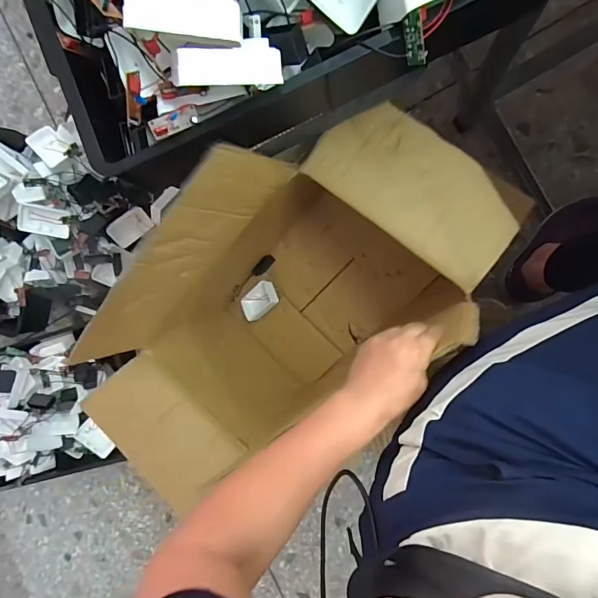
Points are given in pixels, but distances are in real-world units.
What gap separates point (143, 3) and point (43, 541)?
53.08 inches

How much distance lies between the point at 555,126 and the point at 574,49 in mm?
167

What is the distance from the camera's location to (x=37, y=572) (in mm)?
1097

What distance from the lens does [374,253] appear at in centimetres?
77.1

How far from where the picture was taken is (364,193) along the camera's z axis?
0.499m

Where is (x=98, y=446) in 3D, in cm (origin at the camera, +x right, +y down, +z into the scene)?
(-47.6, 35.0, 94.2)

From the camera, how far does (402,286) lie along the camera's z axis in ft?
2.505

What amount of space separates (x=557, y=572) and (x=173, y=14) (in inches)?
18.25

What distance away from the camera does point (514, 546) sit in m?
0.254

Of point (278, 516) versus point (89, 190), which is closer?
point (278, 516)

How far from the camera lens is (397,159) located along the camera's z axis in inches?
19.45

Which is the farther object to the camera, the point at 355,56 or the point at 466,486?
the point at 355,56

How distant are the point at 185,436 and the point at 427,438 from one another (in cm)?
47.2

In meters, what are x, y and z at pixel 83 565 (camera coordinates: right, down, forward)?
(-0.584, 0.723, 1.078)

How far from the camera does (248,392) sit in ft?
2.754

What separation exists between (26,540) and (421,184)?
4.522ft

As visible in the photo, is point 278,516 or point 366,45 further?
point 366,45

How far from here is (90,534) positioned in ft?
3.530

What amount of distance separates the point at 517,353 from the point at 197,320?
24.06 inches

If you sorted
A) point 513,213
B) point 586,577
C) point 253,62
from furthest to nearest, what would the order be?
point 513,213
point 253,62
point 586,577

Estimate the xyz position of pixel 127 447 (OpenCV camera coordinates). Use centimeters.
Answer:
(-28.5, 24.7, 65.8)

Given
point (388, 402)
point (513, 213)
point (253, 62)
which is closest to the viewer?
point (253, 62)

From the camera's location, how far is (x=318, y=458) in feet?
1.068
